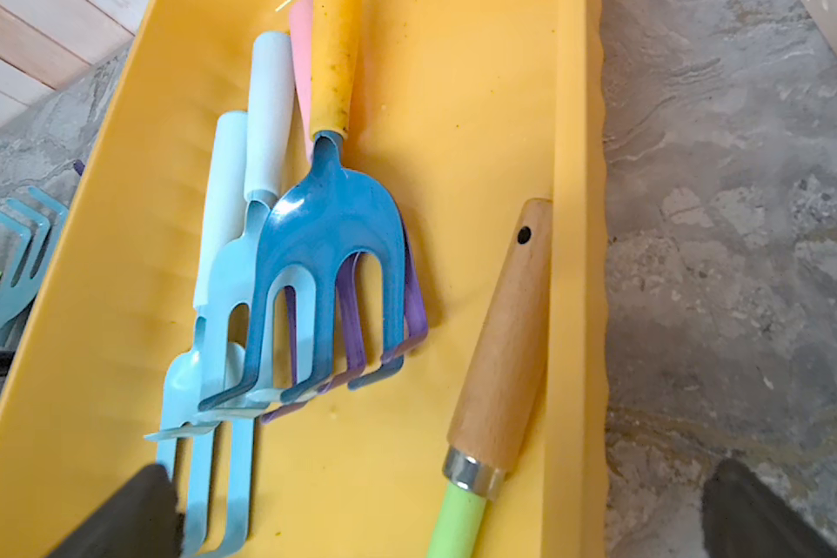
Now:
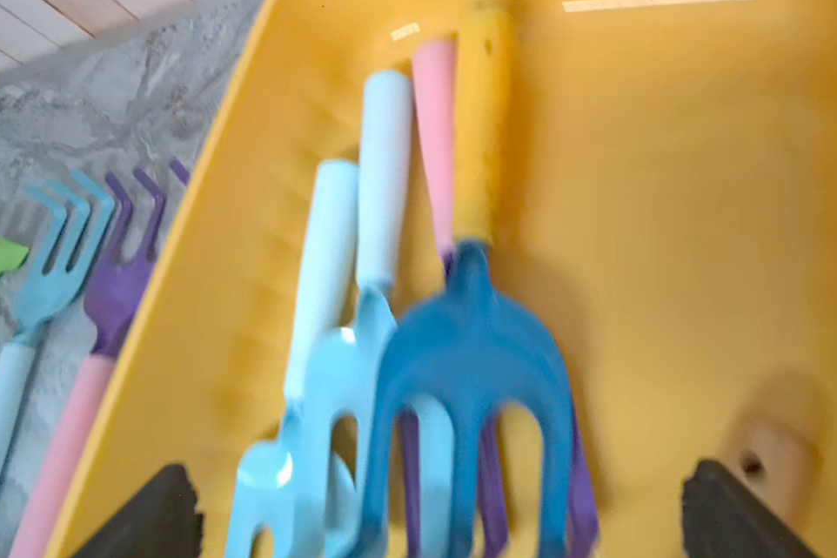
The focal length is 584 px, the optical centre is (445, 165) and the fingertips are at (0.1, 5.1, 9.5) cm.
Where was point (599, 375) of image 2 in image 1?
[431, 222]
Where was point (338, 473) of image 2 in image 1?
[235, 353]
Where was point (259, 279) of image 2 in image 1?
[172, 221]
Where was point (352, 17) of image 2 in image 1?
out of view
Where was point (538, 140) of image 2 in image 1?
[386, 58]
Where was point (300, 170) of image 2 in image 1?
[203, 128]
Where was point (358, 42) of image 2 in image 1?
[248, 19]
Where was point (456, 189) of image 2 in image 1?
[313, 99]
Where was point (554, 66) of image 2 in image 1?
out of view
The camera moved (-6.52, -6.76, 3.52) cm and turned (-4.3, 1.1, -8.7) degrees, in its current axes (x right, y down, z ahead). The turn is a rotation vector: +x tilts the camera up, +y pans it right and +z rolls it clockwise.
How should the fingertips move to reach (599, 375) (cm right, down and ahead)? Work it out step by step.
Same point in image 1: (431, 222)
Lens distortion: small
Corrected for the turn = (431, 222) rotated by (4.3, -1.1, 8.7) degrees = (415, 175)
Disparity in y = 175 - 375 = -200 px
Pixels from centre = 175 - 165 = 10 px
Depth = (focal length * move down - pixels from centre * move ahead) / disparity = (584 * (-6.76) - 10 * 3.52) / (-200) = (-3947.84 - 35.2) / (-200) = -3983.04 / (-200) = 19.9 cm
Right of the camera: about 5.3 cm
Down from the camera: about 6.7 cm
From the fingertips = (right, down, depth) - fingertips = (5.3, 6.7, 19.9) - (0.1, 5.1, 9.5) = (5.2, 1.6, 10.4) cm
Would closing now pinch that exact spot? no
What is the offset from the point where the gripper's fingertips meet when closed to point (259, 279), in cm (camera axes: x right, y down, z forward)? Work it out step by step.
Same point in image 1: (172, 221)
Lens distortion: small
Corrected for the turn = (172, 221) rotated by (4.3, -1.1, 8.7) degrees = (157, 134)
Disparity in y = 134 - 279 = -145 px
Pixels from centre = 134 - 165 = -31 px
Depth = (focal length * move down - pixels from centre * move ahead) / disparity = (584 * (-6.76) - (-31) * 3.52) / (-145) = (-3947.84 - (-109.12)) / (-145) = -3838.72 / (-145) = 26.5 cm
Right of the camera: about -8.4 cm
Down from the camera: about 4.8 cm
From the fingertips = (right, down, depth) - fingertips = (-8.4, 4.8, 26.5) - (0.1, 5.1, 9.5) = (-8.5, -0.3, 17.0) cm
Would closing now pinch that exact spot? no
